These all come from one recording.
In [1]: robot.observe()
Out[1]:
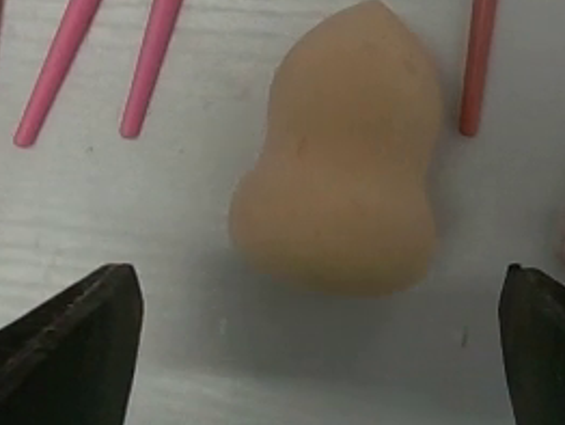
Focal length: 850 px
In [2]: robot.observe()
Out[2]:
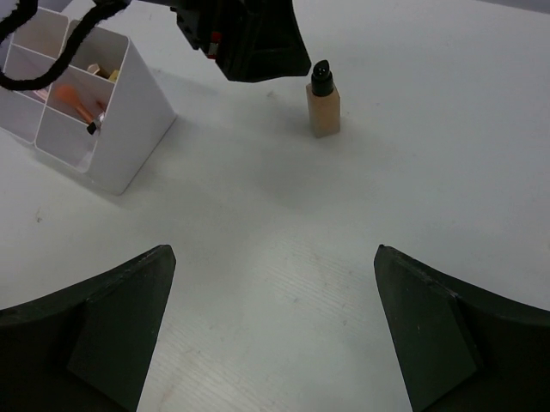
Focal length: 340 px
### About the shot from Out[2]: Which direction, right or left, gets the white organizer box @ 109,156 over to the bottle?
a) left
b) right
b

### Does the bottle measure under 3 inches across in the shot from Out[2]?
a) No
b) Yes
b

